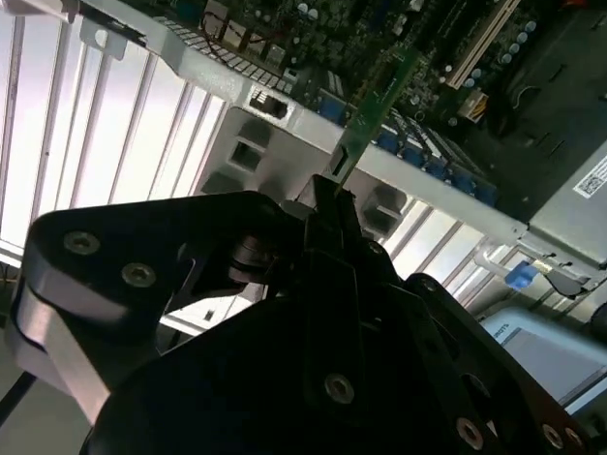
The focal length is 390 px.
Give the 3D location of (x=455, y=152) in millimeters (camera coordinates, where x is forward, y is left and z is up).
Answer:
(302, -120, 59)

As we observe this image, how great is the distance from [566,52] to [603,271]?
0.157 m

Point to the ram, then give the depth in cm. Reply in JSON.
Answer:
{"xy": [381, 95], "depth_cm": 15.2}

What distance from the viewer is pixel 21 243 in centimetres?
47.4

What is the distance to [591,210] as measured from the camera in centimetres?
23.1

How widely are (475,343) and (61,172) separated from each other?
45.6cm

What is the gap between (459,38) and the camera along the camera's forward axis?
1.031 feet

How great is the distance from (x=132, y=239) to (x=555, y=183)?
0.243m

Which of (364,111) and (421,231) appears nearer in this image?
(364,111)

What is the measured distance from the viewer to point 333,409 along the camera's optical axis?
6.1 cm

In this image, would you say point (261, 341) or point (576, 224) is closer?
point (261, 341)

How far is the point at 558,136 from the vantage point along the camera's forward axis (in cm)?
24.5

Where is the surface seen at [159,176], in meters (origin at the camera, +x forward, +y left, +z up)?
(0.416, 0.157, 0.055)

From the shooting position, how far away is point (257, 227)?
0.106m

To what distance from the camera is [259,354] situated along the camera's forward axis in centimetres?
7.2

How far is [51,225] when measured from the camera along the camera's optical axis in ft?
0.242

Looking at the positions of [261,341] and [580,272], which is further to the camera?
[580,272]

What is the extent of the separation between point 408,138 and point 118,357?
234 millimetres
